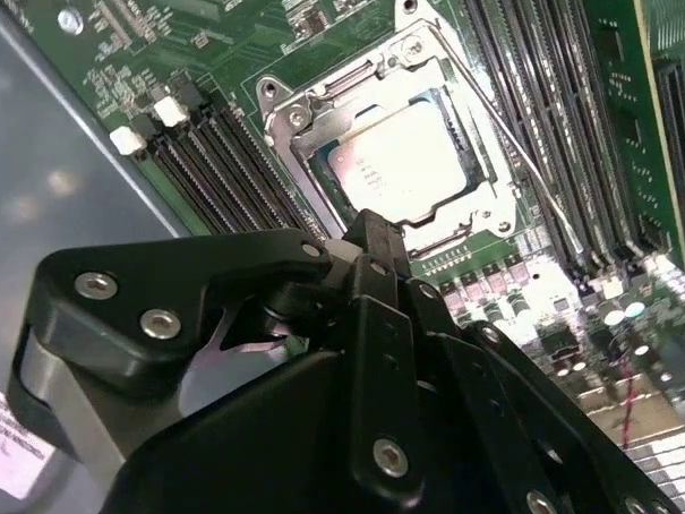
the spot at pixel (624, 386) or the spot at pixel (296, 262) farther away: spot at pixel (624, 386)
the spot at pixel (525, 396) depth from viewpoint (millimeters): 100
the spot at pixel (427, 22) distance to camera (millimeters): 148
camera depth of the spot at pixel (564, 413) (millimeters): 96
